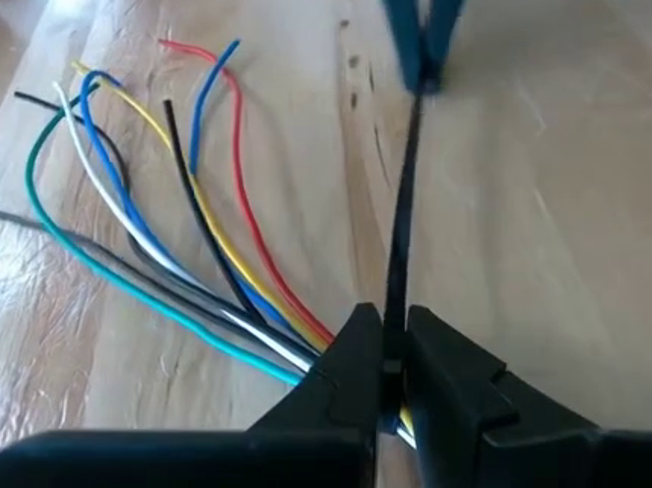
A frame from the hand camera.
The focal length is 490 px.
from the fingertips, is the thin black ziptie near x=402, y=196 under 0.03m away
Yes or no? no
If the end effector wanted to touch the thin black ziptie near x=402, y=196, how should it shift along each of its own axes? 0.007m right, 0.020m up, 0.041m forward
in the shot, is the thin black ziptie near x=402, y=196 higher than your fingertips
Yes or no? yes
